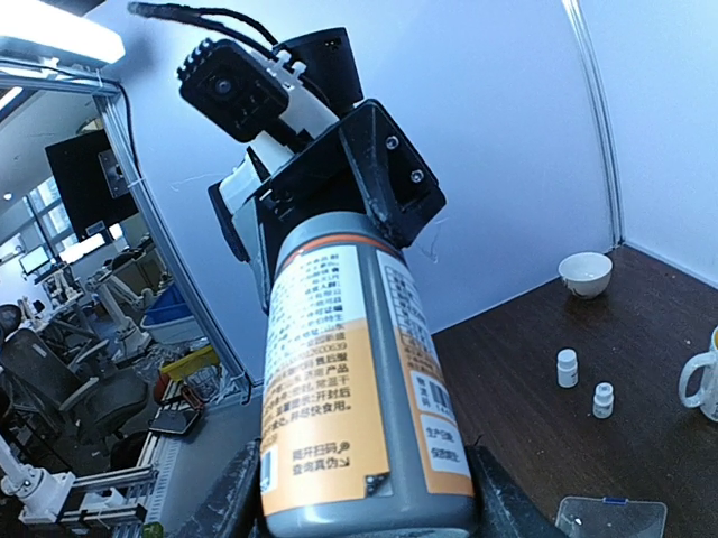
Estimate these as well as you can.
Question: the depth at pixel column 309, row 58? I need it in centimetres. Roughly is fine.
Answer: 23 cm

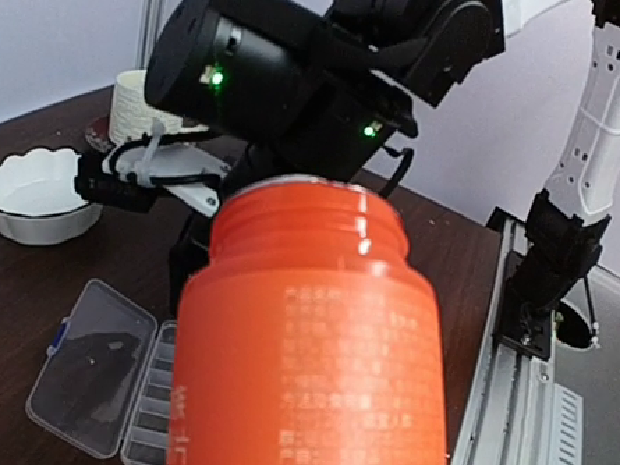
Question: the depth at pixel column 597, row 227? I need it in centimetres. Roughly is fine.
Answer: 42 cm

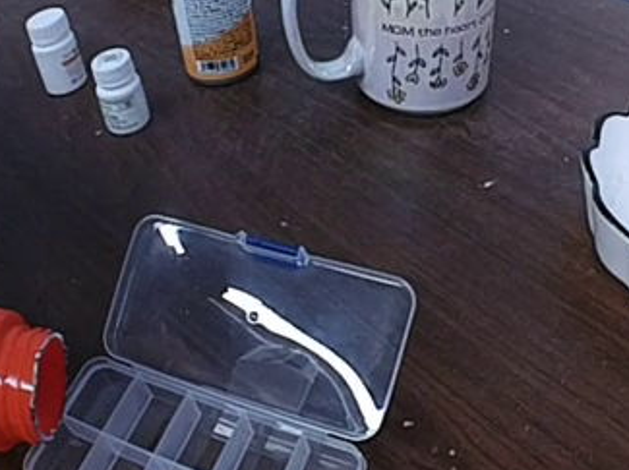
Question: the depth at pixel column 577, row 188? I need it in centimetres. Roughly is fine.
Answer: 34 cm

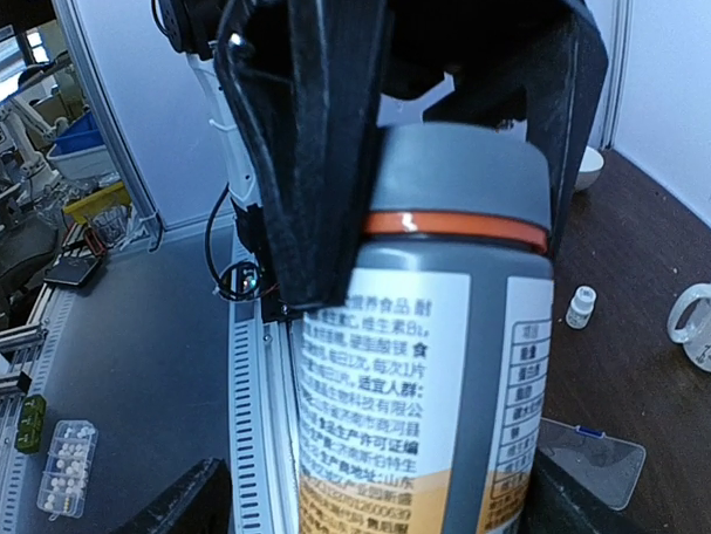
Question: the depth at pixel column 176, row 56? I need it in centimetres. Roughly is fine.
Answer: 53 cm

